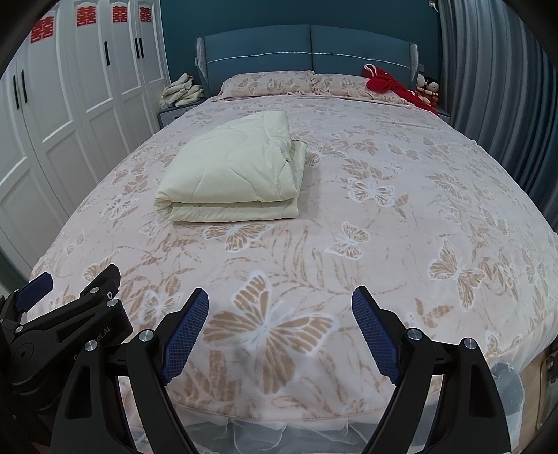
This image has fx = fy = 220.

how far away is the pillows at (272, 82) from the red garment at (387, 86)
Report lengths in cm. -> 82.9
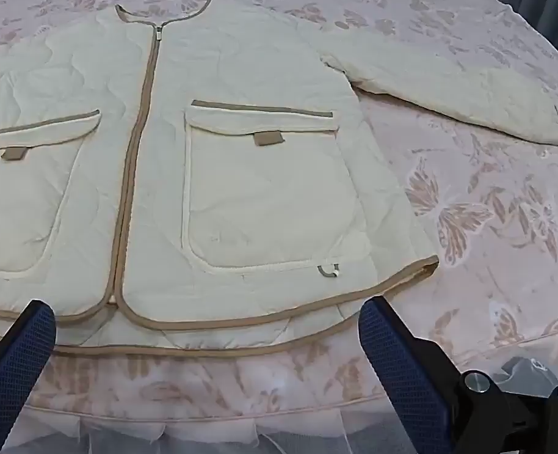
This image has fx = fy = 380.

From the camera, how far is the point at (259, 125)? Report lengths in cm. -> 38.4
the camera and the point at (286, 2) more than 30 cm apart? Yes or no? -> Yes
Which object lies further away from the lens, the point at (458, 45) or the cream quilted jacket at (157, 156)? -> point at (458, 45)
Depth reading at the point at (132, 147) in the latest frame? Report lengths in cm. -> 34.7
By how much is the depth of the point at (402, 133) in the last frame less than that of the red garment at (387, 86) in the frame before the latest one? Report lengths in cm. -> 69.1
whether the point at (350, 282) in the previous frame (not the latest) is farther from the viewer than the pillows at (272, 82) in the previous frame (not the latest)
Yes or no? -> No
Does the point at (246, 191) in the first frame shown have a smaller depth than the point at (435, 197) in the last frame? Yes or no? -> Yes
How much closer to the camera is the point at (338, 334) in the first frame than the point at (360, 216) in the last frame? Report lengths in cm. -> 10.4
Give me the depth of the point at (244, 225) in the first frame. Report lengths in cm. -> 36.5
